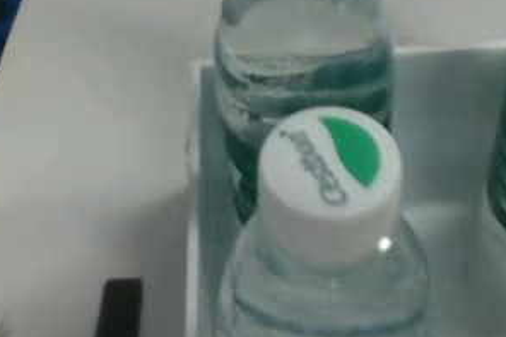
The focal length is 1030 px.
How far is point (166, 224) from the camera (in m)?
0.45
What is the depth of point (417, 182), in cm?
43.4
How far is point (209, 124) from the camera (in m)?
0.39
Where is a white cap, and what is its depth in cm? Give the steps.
Pixel: (329, 163)
Opposite edges: (327, 262), (332, 109)
Span in the image = sqrt((332 - 327)^2 + (262 - 109)^2) = 153 px
Real span ≈ 3.5 cm
Depth = focal length * real span / span in the image = 1030 * 3.5 / 153 = 23.6 cm
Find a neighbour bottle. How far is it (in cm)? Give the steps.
Pixel: (322, 329)
Opposite edges: (219, 292), (428, 292)
Span in the image = 428 - 219 = 209 px
Real span ≈ 5.3 cm
Depth = focal length * real span / span in the image = 1030 * 5.3 / 209 = 26.1 cm
